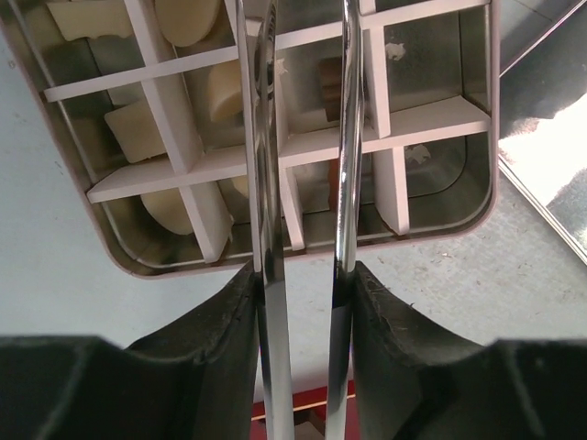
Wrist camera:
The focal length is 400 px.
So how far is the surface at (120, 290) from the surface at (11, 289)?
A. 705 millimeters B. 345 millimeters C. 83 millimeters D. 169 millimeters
C.
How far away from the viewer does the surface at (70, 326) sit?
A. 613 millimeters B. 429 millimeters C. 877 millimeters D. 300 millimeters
D.
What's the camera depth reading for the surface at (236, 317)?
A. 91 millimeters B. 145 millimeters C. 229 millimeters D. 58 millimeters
A.
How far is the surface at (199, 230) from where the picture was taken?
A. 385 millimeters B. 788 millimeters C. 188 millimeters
C.
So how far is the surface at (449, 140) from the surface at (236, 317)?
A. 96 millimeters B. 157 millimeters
B.
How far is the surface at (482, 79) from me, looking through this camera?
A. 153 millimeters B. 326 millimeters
A.
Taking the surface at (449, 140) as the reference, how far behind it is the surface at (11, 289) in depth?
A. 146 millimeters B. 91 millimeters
B.
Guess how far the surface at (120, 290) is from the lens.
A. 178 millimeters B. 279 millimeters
B.
